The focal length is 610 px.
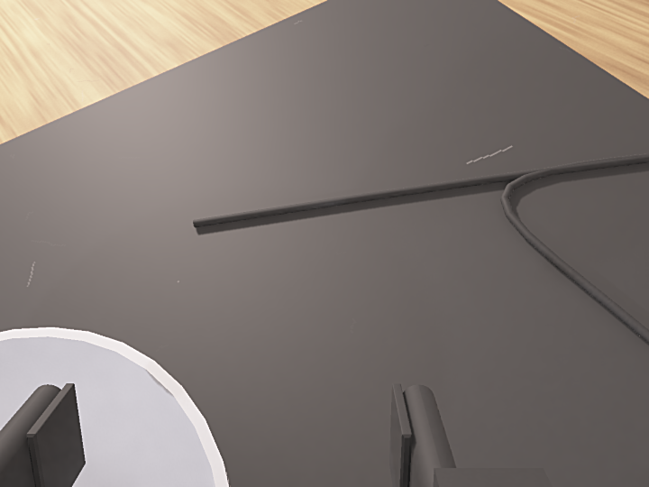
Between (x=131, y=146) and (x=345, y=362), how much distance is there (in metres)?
0.152

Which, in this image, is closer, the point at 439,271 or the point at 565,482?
the point at 565,482

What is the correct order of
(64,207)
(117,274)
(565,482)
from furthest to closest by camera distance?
(64,207)
(117,274)
(565,482)

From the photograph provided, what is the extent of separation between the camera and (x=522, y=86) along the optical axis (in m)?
0.267

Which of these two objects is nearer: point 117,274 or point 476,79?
point 117,274

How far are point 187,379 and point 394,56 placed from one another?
0.180m

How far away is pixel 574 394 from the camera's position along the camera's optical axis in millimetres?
181

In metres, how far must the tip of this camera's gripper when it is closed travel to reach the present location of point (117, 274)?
0.118

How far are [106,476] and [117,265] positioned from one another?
0.278 ft

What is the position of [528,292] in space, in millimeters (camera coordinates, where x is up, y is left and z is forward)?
(-16, -68, 204)

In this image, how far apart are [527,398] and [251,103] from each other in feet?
0.593

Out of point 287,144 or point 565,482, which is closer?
point 565,482

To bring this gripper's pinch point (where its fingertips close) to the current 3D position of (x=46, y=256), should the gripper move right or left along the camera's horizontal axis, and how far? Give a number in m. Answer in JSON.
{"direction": "left", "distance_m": 0.092}

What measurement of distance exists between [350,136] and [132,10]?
17.9 cm

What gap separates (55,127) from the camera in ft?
0.982

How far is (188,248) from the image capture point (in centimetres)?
23.9

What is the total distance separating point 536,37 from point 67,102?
0.233 m

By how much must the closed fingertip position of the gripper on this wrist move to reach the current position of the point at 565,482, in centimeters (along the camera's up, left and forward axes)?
(-2.4, -8.6, 2.8)

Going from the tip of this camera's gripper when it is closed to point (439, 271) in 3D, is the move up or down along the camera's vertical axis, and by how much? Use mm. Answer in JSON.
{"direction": "up", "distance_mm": 31}

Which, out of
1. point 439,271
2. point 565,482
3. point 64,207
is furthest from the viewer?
point 64,207

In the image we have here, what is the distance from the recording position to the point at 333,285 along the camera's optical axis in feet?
0.715

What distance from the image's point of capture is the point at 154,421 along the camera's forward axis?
0.573 ft

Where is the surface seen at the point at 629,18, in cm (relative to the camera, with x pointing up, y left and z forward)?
(10.4, -14.2, 28.4)

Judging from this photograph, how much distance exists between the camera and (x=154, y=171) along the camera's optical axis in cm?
26.9

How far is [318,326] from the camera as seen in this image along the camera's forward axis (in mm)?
209

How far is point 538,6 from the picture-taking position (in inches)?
11.82

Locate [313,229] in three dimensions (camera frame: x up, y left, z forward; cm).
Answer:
(0.5, 0.4, 23.5)
